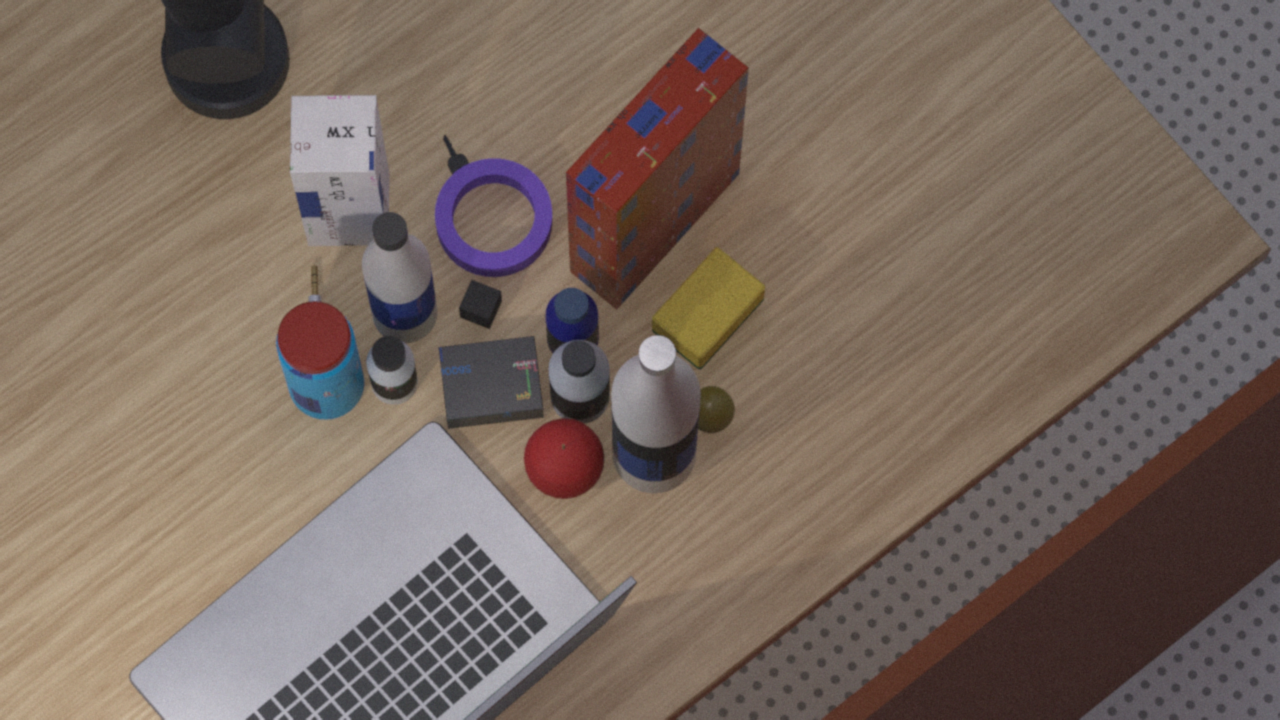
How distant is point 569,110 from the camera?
338.9 cm

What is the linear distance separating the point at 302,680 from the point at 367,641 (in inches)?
2.63

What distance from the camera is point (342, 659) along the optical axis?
321.9 cm

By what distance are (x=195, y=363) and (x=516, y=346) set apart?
29.4 cm

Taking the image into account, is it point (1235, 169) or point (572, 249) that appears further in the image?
point (1235, 169)

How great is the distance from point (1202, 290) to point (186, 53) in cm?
94.9

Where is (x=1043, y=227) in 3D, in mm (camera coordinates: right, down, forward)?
(372, -122, 3356)

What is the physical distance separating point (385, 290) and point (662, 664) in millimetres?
413

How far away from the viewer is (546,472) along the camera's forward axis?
10.575 feet

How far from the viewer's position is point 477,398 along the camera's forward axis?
327.5 cm

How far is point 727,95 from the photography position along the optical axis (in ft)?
10.244

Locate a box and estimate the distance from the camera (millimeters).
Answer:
[338,167], 3161 millimeters

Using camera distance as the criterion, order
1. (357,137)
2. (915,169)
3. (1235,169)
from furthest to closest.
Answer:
(1235,169) > (915,169) > (357,137)

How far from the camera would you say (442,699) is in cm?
320.8

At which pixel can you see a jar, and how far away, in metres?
(320, 360), 3.158 metres

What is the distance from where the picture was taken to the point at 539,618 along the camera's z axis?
323.1cm

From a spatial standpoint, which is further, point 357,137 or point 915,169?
point 915,169

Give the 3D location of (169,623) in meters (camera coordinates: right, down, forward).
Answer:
(-0.419, 0.235, 3.241)

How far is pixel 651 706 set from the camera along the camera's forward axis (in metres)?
3.221
